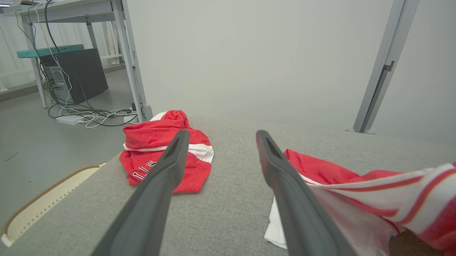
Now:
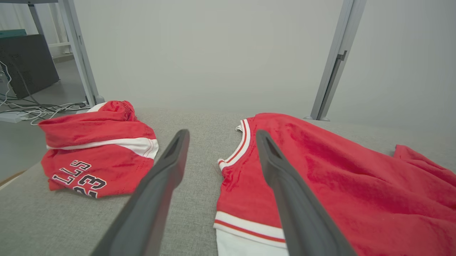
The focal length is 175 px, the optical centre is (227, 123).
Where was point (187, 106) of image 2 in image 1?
[225, 115]
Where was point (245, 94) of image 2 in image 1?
[282, 104]
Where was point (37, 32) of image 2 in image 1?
[92, 46]
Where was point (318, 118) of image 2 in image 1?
[362, 130]
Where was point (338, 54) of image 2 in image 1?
[385, 65]
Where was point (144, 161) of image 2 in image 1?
[204, 164]
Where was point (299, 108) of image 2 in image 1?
[343, 121]
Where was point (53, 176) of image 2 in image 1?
[133, 173]
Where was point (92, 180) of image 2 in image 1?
hidden
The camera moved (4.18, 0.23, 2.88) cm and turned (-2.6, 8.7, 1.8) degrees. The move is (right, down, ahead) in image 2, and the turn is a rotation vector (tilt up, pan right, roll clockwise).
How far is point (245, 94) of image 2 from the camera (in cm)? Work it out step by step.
Match in image 1: (282, 104)
Lens distortion: small
Corrected for the turn = (282, 104) rotated by (2.6, -8.7, -1.8) degrees = (253, 95)
Disparity in x = 253 − 245 = 8 px, too small to triangulate
Depth ≈ 71.9 cm
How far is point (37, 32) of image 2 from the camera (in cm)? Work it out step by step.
Match in image 1: (92, 46)
Lens distortion: too large to triangulate
Depth ≈ 142.3 cm
